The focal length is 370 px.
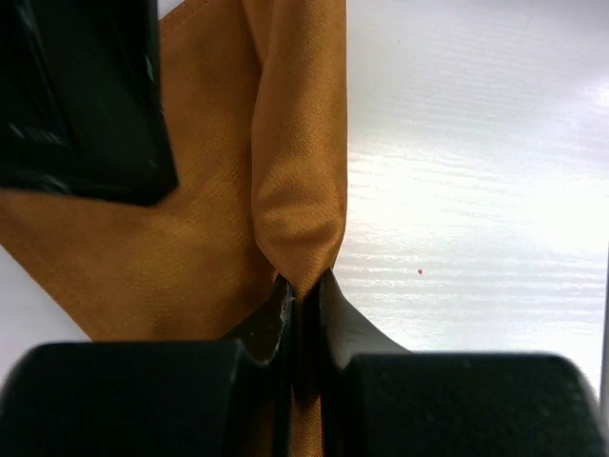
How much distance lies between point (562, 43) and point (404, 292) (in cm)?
14.0

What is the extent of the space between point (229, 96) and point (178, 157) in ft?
0.11

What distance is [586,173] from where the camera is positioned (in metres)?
0.17

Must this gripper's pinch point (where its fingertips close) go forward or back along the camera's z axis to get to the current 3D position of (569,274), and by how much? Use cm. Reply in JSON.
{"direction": "forward", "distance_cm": 2.2}

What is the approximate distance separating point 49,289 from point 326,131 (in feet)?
0.41

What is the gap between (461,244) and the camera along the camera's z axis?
166 millimetres

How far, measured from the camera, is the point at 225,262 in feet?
0.51

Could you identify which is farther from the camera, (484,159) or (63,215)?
(484,159)

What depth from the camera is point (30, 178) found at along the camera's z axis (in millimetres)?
72

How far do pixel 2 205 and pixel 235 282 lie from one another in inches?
3.82

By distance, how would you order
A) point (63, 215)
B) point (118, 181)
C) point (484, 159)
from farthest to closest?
point (484, 159) → point (63, 215) → point (118, 181)

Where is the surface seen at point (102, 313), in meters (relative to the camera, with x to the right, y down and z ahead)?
(-0.083, 0.034, 0.149)

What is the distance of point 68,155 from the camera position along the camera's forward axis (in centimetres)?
7.7

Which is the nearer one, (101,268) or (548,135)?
(101,268)

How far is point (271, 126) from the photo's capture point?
0.13 m

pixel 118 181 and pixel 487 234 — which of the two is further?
pixel 487 234

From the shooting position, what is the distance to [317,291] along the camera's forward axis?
12.3 cm

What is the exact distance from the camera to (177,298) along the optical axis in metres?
0.15

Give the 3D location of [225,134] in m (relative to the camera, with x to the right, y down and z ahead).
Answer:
(-0.035, -0.040, 0.156)

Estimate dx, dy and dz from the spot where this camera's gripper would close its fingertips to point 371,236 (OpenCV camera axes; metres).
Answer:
(0.029, -0.016, 0.013)

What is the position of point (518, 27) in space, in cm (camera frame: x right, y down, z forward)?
(9.7, -9.5, 17.2)

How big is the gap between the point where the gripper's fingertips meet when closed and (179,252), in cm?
5.2

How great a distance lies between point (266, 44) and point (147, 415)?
146 millimetres

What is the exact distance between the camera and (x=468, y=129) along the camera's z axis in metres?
0.17

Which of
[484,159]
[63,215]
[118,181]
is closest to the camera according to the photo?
[118,181]

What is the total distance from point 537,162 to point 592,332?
0.08 m

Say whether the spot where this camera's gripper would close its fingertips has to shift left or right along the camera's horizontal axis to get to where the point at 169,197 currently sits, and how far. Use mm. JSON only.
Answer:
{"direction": "left", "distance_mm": 56}
